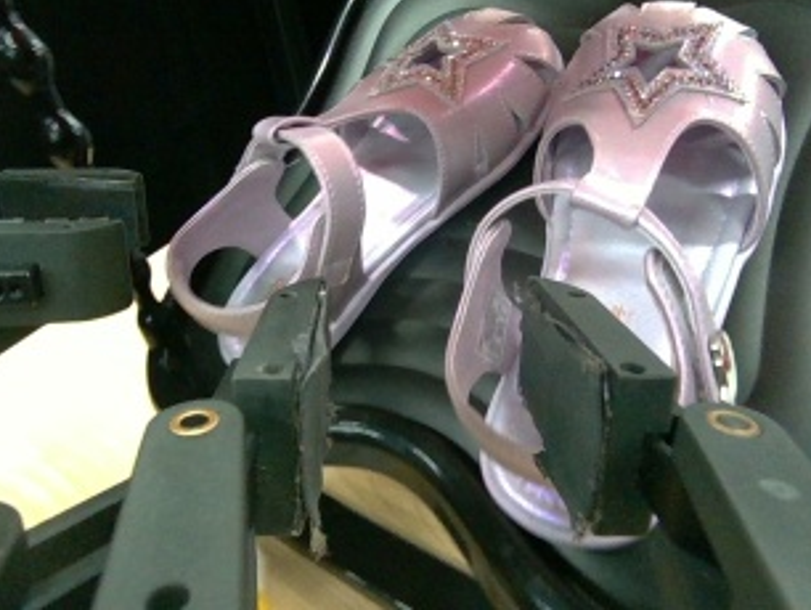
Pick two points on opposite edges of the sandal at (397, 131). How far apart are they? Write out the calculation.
Real size ≈ 16.4 cm
Opposite edges: (205, 327), (514, 13)
Apparent size = √((514 − 205)² + (327 − 13)²) = 441 px
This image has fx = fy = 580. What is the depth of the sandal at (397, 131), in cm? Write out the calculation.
Depth = focal length × real size / apparent size = 580 × 16.4 / 441 = 21.6 cm
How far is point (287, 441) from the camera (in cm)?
7.4
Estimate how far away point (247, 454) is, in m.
0.066
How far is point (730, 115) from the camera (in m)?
0.157
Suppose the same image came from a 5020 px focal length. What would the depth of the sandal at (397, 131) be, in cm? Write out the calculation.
Depth = focal length × real size / apparent size = 5020 × 16.4 / 441 = 186.7 cm
